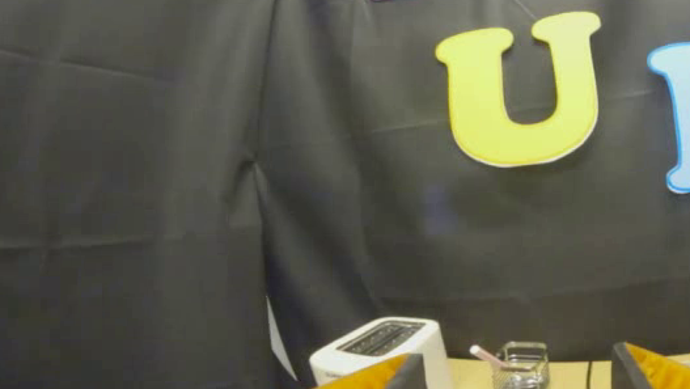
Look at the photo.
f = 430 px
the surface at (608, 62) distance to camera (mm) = 648
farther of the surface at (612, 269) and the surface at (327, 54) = surface at (327, 54)
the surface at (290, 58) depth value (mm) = 1074
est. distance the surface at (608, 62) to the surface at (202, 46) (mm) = 984
